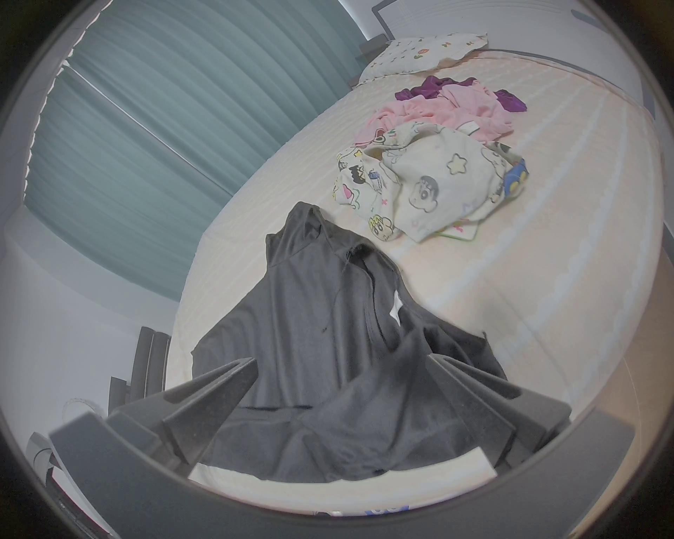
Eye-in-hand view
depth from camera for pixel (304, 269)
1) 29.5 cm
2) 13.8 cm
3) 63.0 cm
1)
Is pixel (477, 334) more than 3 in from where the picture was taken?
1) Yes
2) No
1)
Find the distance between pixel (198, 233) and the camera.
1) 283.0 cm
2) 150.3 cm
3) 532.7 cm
2)
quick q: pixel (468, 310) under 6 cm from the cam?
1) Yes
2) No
2)
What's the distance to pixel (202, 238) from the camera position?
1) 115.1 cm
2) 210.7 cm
1)
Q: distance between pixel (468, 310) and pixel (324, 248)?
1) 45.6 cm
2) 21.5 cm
2)
